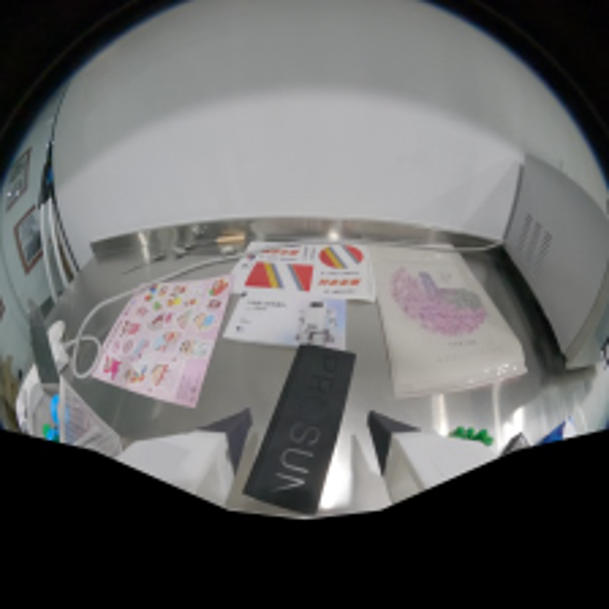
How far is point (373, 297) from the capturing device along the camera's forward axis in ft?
1.08

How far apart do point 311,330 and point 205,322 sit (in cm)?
14.4

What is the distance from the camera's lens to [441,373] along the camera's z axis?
0.24m

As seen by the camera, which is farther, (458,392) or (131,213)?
(131,213)

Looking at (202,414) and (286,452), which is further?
(202,414)

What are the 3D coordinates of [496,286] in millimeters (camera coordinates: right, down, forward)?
(377, -38, 352)

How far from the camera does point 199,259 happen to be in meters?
0.42

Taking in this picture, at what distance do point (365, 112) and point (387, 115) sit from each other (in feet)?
0.13

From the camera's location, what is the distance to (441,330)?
0.28 m

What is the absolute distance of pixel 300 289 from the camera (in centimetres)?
34.6

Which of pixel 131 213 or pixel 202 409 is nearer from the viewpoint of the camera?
pixel 202 409

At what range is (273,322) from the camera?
0.994 ft

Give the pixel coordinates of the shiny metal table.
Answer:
(545, 395)

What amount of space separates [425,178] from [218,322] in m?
0.43

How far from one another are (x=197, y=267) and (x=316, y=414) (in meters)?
0.34

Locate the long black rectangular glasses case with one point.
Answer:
(300, 425)

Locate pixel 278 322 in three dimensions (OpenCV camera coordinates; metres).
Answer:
(-0.033, 0.021, 0.303)

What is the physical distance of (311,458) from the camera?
0.514 feet

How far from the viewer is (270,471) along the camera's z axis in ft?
0.49
